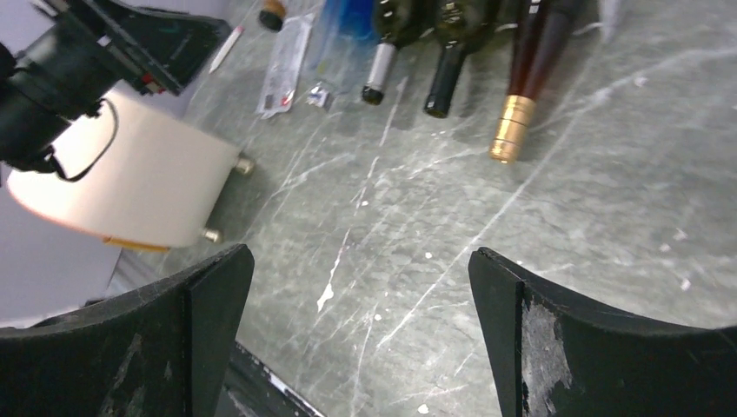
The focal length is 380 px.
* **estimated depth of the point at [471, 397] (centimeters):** 37
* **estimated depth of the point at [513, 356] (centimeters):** 10
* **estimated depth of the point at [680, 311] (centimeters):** 30
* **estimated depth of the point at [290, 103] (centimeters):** 60
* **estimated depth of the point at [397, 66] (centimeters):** 51
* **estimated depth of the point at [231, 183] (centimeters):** 64
